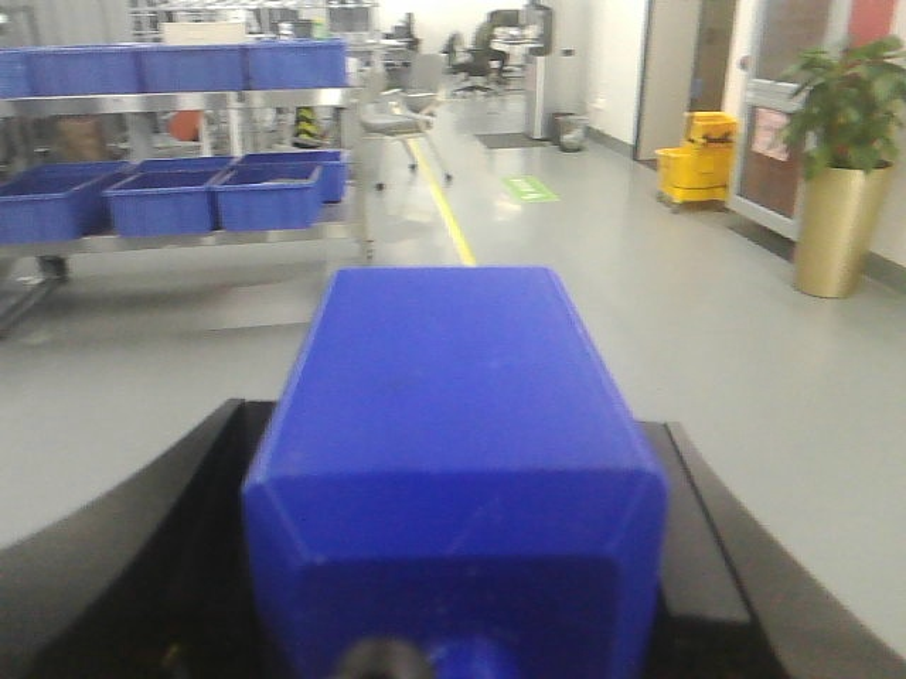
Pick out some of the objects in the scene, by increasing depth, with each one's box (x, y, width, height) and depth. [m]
1. blue plastic bin: [25, 45, 117, 51]; 2.314 m
2. blue plastic bin: [137, 44, 108, 48]; 2.347 m
3. blue plastic bin: [245, 38, 102, 53]; 2.383 m
4. blue plastic bin: [0, 163, 130, 80]; 2.387 m
5. blue plastic bin: [105, 171, 114, 67]; 2.415 m
6. blue plastic bin: [212, 163, 109, 68]; 2.436 m
7. gold planter: [794, 167, 98, 130]; 2.747 m

